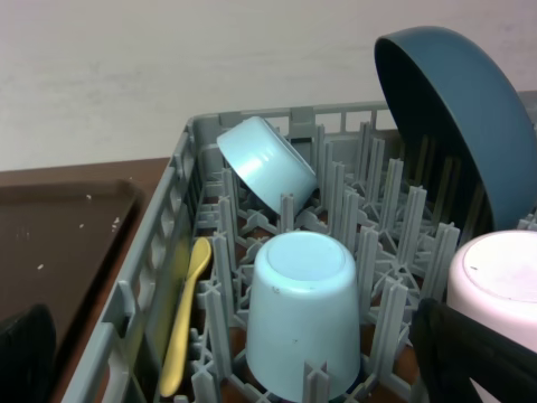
[request] From the tips of the fingers, how far forward along the approach axis is the brown serving tray at (7, 250)? Tell me briefly.
[reply] Close to 288 millimetres.
[request] Q: lateral offset of the brown serving tray at (7, 250) from the end effector's fingertips. Tell me briefly.
[reply] That's 260 millimetres left.
